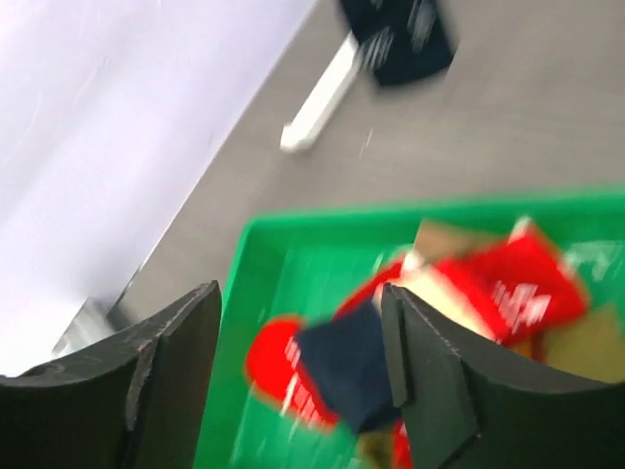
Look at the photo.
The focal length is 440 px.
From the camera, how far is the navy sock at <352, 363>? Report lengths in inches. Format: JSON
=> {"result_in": 10.7}
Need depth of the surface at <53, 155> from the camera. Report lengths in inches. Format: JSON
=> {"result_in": 22.1}
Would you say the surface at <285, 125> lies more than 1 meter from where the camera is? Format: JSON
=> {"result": false}
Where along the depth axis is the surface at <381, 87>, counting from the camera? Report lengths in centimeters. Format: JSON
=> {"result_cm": 50.6}
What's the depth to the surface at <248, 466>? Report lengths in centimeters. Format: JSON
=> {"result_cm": 38.3}
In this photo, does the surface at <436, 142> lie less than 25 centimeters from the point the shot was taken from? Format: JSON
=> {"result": false}
